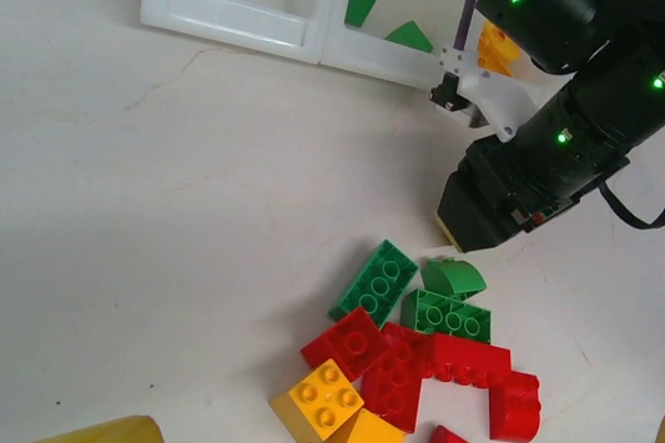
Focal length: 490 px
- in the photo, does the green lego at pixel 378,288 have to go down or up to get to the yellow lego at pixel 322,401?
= down
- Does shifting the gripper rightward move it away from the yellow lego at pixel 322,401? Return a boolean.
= True
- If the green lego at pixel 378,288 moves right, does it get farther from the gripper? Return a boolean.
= False
